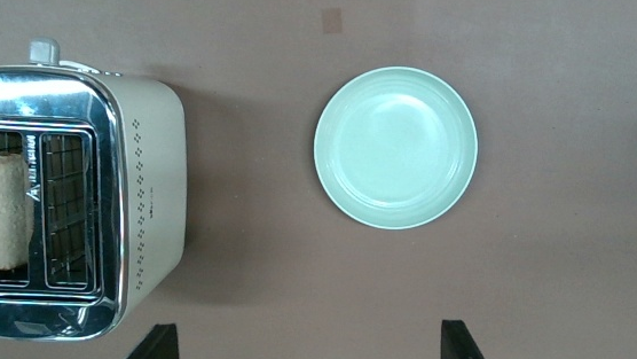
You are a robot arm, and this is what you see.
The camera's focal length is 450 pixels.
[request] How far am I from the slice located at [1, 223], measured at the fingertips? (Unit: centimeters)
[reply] 35.4 cm in a straight line.
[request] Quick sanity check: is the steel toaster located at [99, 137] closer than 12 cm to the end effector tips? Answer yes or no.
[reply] no
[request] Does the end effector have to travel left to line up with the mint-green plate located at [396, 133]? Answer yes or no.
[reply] no
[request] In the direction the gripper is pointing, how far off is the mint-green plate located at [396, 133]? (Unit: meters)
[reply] The mint-green plate located at [396, 133]: 0.395 m.
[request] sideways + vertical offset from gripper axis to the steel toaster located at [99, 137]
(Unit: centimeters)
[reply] To line the gripper up with the steel toaster located at [99, 137] in its own frame, it should move 19.5 cm to the left and 6.7 cm up.
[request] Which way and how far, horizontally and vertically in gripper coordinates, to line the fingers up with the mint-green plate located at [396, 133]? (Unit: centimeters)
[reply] Shift 8.0 cm to the right and 6.6 cm up.
